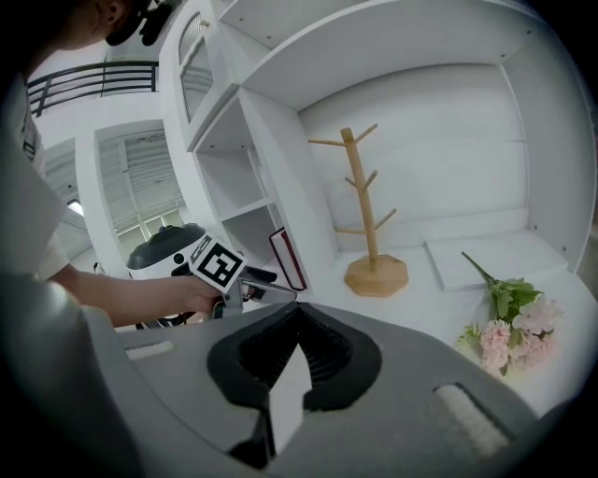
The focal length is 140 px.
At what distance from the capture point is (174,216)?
16.174ft

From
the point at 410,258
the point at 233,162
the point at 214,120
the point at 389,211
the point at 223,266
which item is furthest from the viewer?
the point at 233,162

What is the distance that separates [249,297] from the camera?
244mm

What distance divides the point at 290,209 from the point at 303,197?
2.65 inches

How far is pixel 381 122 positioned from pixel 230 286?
504 millimetres

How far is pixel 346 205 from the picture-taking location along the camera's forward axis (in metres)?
0.438

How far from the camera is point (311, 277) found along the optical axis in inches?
13.24

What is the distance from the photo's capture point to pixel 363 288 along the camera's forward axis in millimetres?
294

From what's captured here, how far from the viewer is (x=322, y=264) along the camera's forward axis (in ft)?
1.276

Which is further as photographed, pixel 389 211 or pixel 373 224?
pixel 389 211

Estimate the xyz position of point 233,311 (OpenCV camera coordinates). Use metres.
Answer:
(-0.107, 0.120, 0.198)

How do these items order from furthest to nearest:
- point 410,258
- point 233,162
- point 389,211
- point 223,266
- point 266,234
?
point 266,234 > point 233,162 > point 389,211 > point 410,258 > point 223,266

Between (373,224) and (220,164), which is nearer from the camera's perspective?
(373,224)

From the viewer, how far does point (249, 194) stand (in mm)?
522

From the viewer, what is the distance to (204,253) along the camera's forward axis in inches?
6.98

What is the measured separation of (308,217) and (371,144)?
270 mm

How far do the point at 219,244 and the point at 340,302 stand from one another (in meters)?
0.270

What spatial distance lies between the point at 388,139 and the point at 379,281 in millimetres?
367

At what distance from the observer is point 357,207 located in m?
0.423

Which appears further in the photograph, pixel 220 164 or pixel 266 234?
pixel 266 234

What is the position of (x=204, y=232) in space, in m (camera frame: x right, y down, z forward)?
(-0.571, -0.019, 0.743)

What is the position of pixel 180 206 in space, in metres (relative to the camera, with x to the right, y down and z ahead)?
(-5.059, -1.244, 4.867)

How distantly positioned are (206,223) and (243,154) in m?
0.827
